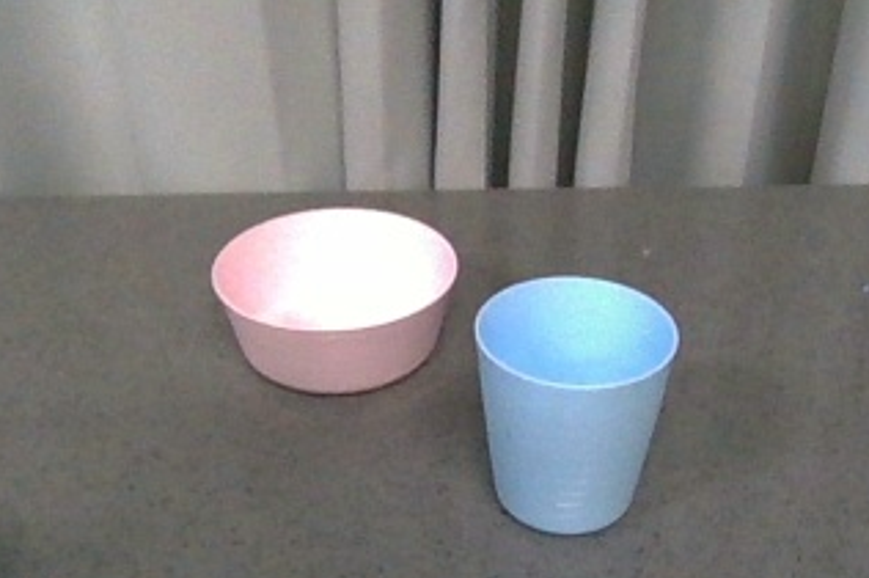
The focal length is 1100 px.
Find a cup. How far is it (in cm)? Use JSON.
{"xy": [578, 350], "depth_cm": 45.5}
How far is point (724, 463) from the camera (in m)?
0.472
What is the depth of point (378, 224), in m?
0.576
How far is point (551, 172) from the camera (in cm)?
70.6
